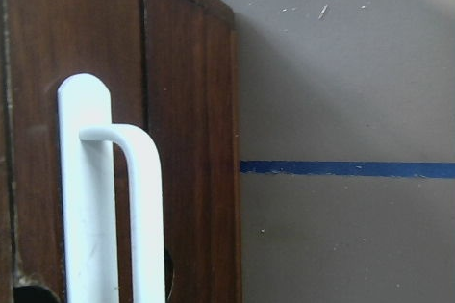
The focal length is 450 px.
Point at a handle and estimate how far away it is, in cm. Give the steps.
Position in the image: (88, 133)
Edges: (66, 238), (163, 234)
Apparent size = √((163 - 66)² + (238 - 234)²) = 97 px
Physical size ≈ 3.9 cm
Depth = focal length × physical size / apparent size = 450 × 3.9 / 97 = 18.1 cm
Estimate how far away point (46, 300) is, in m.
0.179
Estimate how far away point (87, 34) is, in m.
0.195
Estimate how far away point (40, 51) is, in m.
0.173
